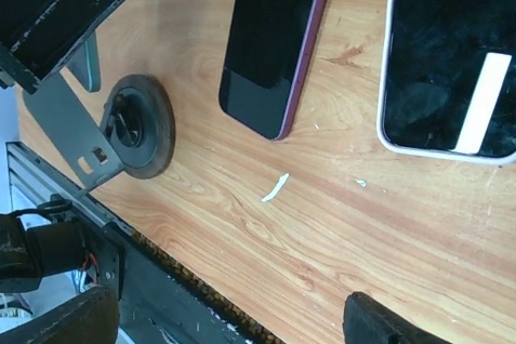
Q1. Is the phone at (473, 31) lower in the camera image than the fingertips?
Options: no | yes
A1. no

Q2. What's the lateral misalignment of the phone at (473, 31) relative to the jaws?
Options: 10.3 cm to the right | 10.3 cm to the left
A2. 10.3 cm to the right

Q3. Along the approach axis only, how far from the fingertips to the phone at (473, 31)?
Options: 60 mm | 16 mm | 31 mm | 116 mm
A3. 116 mm

